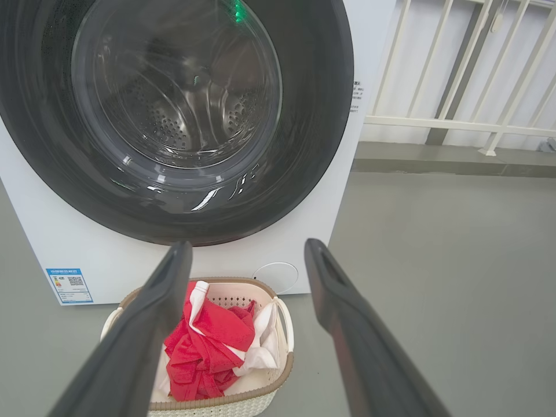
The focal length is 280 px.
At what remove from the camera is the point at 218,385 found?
449mm

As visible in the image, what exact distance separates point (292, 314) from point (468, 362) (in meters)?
0.39

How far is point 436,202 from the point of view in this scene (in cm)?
125.9

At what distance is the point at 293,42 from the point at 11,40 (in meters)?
0.35

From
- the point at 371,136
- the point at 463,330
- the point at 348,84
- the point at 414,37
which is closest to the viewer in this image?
the point at 348,84

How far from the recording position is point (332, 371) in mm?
562

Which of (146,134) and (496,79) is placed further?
(496,79)

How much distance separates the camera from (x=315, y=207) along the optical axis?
0.56 metres

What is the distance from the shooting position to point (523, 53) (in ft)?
4.72

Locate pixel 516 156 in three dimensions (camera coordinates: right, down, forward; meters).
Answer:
(1.331, -0.289, 1.676)

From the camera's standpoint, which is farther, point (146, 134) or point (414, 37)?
point (414, 37)

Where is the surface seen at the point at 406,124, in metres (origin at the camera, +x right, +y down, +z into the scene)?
(0.660, -0.428, 1.532)

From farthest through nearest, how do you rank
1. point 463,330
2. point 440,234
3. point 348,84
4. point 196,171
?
1. point 440,234
2. point 463,330
3. point 196,171
4. point 348,84

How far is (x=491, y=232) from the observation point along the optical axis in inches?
43.39

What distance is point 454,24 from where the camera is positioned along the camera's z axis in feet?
4.50

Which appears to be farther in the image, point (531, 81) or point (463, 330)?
point (531, 81)

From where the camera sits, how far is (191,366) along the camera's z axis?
436 mm

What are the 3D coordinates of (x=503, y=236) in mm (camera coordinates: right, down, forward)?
(830, 105, 1091)

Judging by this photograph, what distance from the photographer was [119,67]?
40.0 cm

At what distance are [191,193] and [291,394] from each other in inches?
16.43

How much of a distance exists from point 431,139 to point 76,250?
188.6 centimetres

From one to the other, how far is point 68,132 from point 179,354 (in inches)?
15.38

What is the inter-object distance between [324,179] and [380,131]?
1306mm
